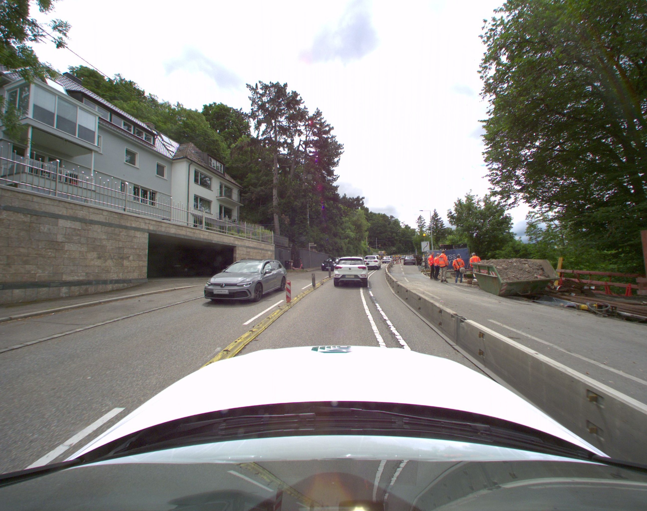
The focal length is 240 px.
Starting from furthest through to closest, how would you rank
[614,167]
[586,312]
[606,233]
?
[606,233] > [614,167] > [586,312]

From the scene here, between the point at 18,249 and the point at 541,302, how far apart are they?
16422mm

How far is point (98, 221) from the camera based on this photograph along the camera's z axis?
908 centimetres

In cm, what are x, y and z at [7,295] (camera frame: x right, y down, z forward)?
(-903, 115, 683)

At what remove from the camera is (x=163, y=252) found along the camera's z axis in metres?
20.1

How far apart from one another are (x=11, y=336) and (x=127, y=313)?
202cm

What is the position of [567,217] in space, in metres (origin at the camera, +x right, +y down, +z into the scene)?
(11.48, -1.73, 11.59)

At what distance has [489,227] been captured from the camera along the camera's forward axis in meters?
23.4

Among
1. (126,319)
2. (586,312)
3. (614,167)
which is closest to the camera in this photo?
(126,319)

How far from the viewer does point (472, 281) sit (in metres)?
13.4

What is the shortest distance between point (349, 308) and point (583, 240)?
12.3 meters

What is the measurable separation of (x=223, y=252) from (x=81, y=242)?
15.1 m

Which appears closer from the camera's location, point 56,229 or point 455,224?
point 56,229

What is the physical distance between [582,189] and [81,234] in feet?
69.0

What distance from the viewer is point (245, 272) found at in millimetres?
8976

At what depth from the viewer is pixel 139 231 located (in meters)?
10.6

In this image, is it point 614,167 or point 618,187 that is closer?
point 614,167

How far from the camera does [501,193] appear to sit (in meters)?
14.1

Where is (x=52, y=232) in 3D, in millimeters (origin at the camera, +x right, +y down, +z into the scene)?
(-8926, -697, 7841)

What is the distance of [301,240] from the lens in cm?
2896

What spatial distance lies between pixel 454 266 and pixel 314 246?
885 inches

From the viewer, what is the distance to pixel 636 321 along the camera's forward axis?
5.71 meters

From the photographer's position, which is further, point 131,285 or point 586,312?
point 131,285
